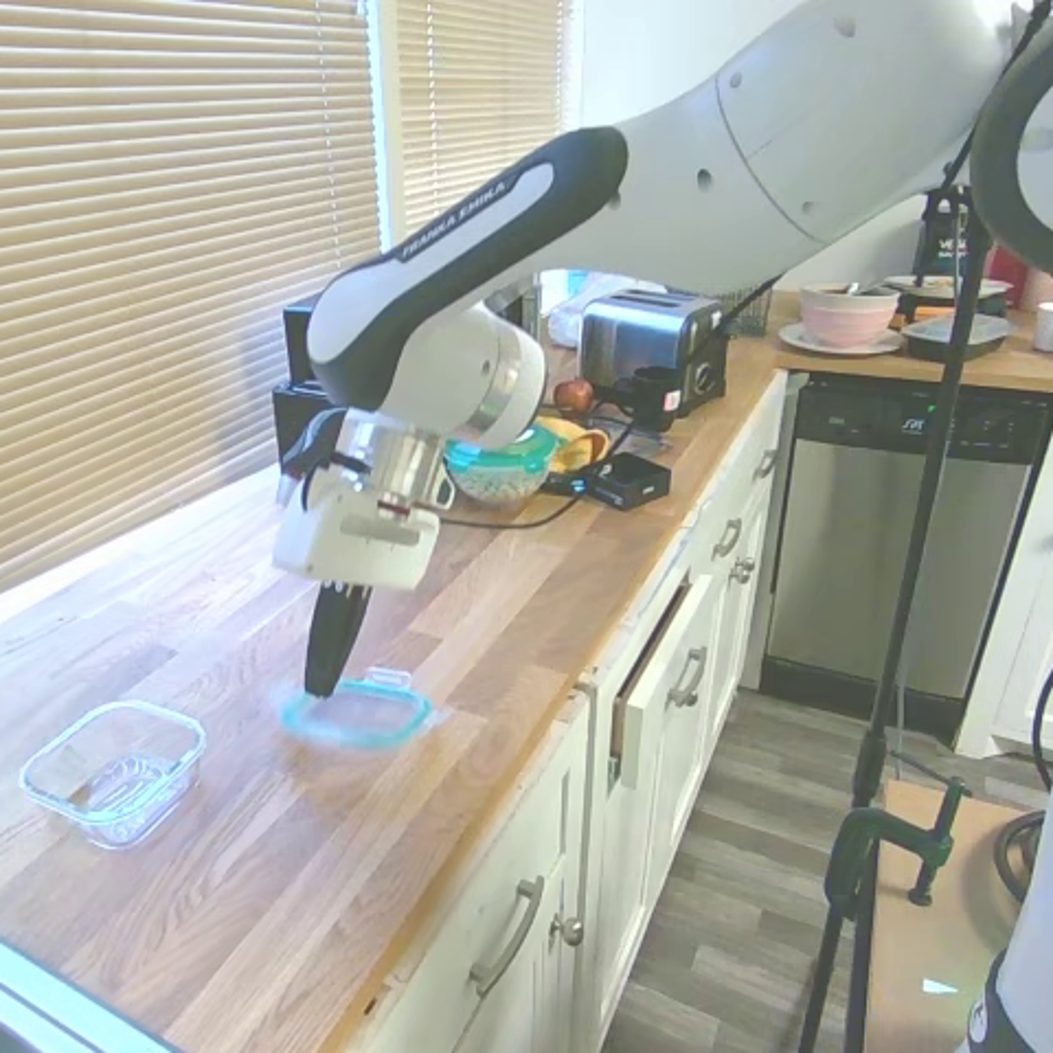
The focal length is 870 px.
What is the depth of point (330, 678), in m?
0.718
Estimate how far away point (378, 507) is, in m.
0.693
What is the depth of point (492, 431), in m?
0.625
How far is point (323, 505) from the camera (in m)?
0.631
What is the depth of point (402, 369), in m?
0.565
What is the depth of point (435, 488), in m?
0.723
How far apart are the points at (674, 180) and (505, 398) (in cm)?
20.1
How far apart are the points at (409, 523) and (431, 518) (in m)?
0.026
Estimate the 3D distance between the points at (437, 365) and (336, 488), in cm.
12.3
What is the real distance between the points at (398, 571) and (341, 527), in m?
0.113
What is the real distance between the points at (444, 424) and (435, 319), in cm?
9.9
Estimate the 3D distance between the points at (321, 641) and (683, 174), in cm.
44.2
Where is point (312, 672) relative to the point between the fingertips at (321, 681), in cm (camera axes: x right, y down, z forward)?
-0.7, -0.8, -0.6
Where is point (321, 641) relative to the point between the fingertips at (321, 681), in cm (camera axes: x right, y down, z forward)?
0.1, -3.5, -1.3
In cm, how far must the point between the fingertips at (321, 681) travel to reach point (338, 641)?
4.1
